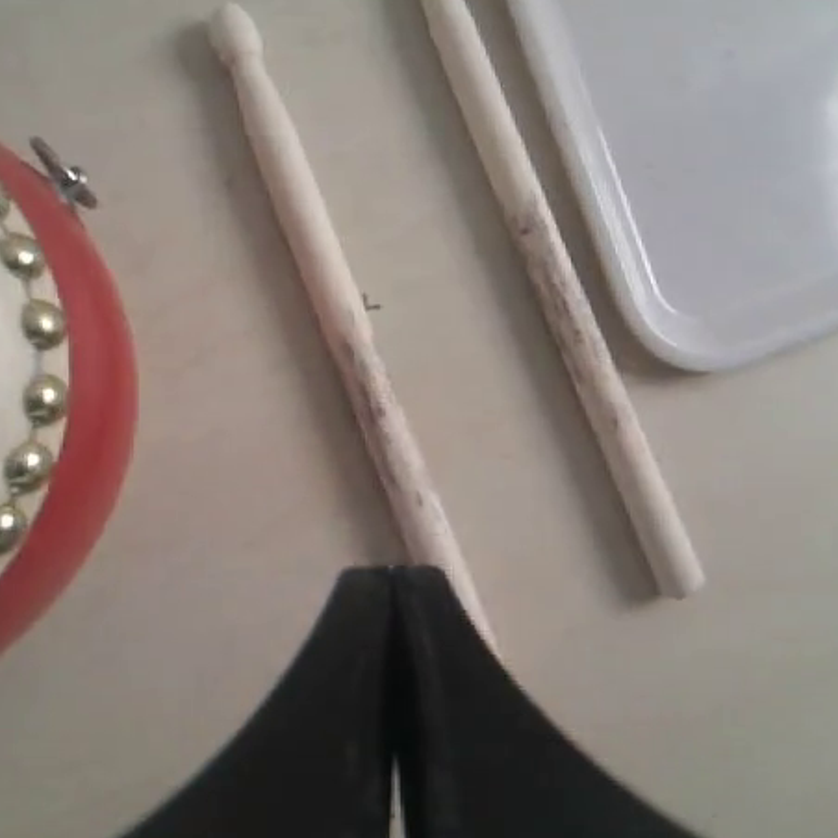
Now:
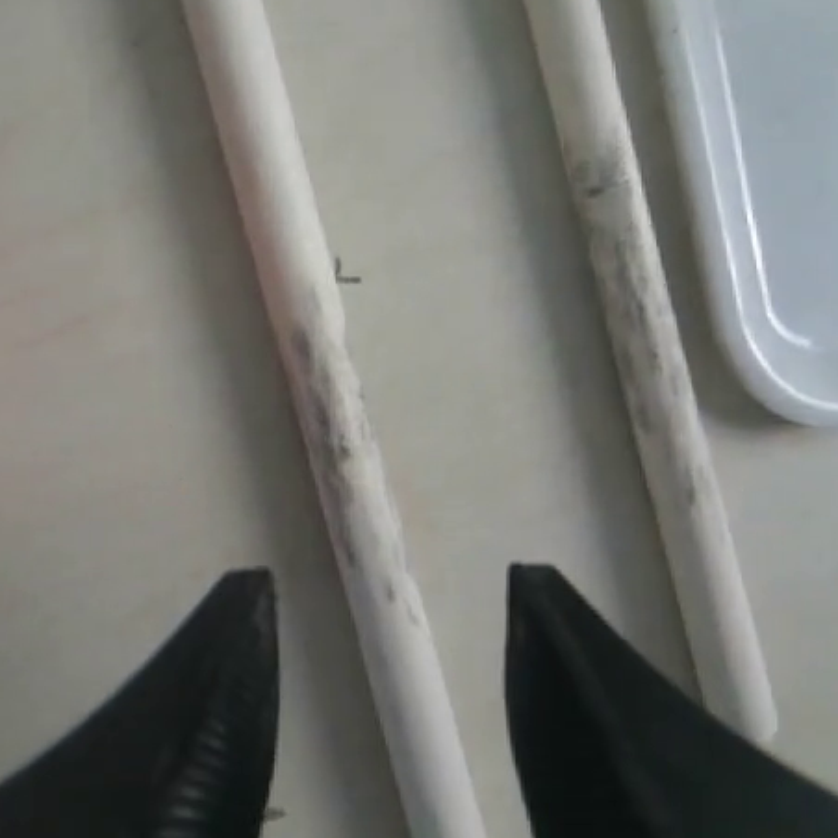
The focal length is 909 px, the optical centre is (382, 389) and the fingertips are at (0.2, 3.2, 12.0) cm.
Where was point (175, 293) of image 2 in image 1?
[265, 327]
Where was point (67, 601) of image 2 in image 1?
[223, 525]
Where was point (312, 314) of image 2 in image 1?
[351, 329]
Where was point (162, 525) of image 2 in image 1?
[273, 472]
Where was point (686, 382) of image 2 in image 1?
[604, 348]
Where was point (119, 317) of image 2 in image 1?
[234, 345]
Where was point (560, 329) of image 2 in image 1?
[515, 323]
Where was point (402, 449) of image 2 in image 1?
[423, 413]
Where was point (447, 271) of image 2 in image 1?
[436, 293]
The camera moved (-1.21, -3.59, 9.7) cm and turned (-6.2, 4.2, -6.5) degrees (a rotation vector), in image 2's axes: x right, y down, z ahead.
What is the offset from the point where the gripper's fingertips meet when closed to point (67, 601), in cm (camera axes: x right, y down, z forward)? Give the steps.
Match in image 1: (223, 525)
Lens distortion: small
Corrected for the turn = (223, 525) rotated by (6.2, -4.2, 6.5) degrees = (146, 404)
Shift in y = 404 - 601 = -197 px
Pixels from centre = 404 - 389 = 15 px
Depth = (focal length × move down - pixels from centre × move ahead) / shift = (909 × (-3.59) - 15 × 9.7) / (-197) = (-3263.31 - 145.5) / (-197) = -3408.81 / (-197) = 17.3 cm
Right of the camera = (x - centre x) × depth / focal length = (67 - 382) × 17.3 / 909 = -6.0 cm
Down from the camera = (y - centre y) × depth / focal length = (601 - 389) × 17.3 / 909 = 4.0 cm
Offset = (right, down, depth) - fingertips = (-6.0, 4.0, 17.3) - (0.2, 3.2, 12.0) = (-6.2, 0.8, 5.3) cm
If I closed now, would that point be between the fingertips? no
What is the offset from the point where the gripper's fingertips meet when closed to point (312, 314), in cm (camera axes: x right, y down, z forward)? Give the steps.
Match in image 1: (351, 329)
Lens distortion: small
Corrected for the turn = (351, 329) rotated by (6.2, -4.2, 6.5) degrees = (296, 222)
Shift in y = 222 - 314 = -92 px
Pixels from centre = 222 - 389 = -167 px
Depth = (focal length × move down - pixels from centre × move ahead) / shift = (909 × (-3.59) - (-167) × 9.7) / (-92) = (-3263.31 - (-1619.9)) / (-92) = -1643.41 / (-92) = 17.9 cm
Right of the camera = (x - centre x) × depth / focal length = (312 - 382) × 17.9 / 909 = -1.4 cm
Down from the camera = (y - centre y) × depth / focal length = (314 - 389) × 17.9 / 909 = -1.5 cm
Offset = (right, down, depth) - fingertips = (-1.4, -1.5, 17.9) - (0.2, 3.2, 12.0) = (-1.6, -4.7, 5.9) cm
If I closed now, would that point be between the fingertips? no
